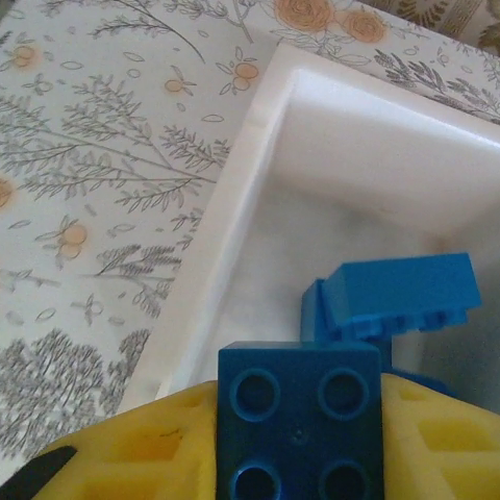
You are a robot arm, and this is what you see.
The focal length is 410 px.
Operator: Answer right or left: where is the blue lego located at <301, 438> relative to the blue brick located at <377, 299> in the photo?
Robot: Left
Operator: Identify the direction, left or right, in which the white tray located at <349, 167> must move to be horizontally centred in the picture.
Robot: Left
Operator: The white tray located at <349, 167> is the target. Does the blue lego located at <301, 438> need to go farther from the camera or closer to it to reach it? Answer with one word.
Robot: Farther
Operator: To reach the blue brick located at <377, 299>, which vertical direction in the picture must the white tray located at <349, 167> travel?
Robot: Down
Operator: The gripper's maximum opening is 1 cm. Is the blue brick located at <377, 299> narrow enough to go between the fingers? Answer yes or no.
Robot: No
Operator: If the robot picked up the blue brick located at <377, 299> and carried it to the blue lego located at <301, 438>, would that object end up farther from the camera or closer to it than where it started?
Robot: Closer
Operator: To get to the blue lego located at <301, 438>, does the white tray located at <349, 167> need to travel up or down in the frame?
Robot: Down
